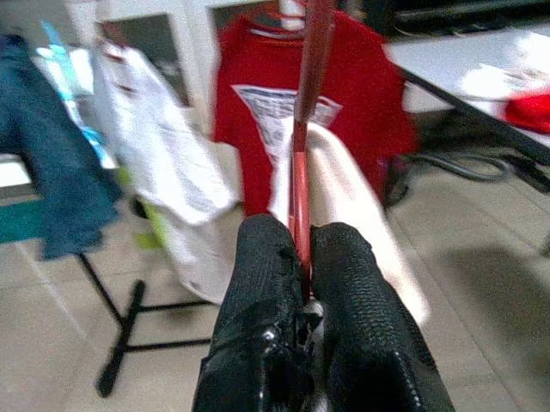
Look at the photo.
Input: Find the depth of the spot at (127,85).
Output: roughly 0.595 meters
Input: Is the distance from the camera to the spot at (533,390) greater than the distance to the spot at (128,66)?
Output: yes
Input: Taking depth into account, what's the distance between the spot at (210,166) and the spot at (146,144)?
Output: roughly 0.122 meters
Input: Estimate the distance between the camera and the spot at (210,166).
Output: roughly 0.630 meters
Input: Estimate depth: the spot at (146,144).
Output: roughly 0.627 meters
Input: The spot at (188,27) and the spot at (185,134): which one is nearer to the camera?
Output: the spot at (185,134)
